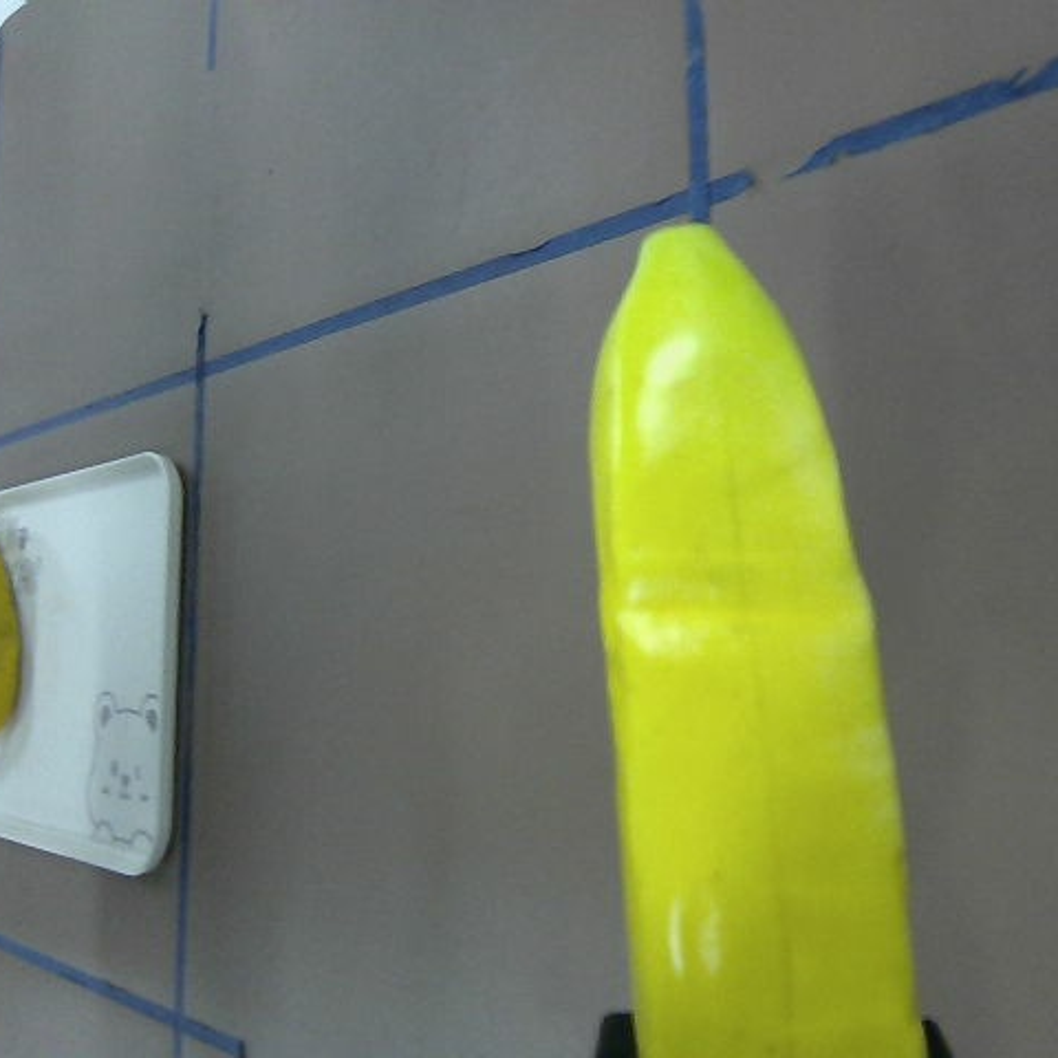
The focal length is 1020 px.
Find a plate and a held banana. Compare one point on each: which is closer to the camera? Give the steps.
Plate: pixel (93, 660), depth: about 71.2 cm
Held banana: pixel (743, 706), depth: about 12.1 cm
Compare the depths: 12.1 < 71.2
Closer: held banana
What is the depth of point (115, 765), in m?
0.679
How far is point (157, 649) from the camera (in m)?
0.656
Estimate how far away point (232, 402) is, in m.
0.624
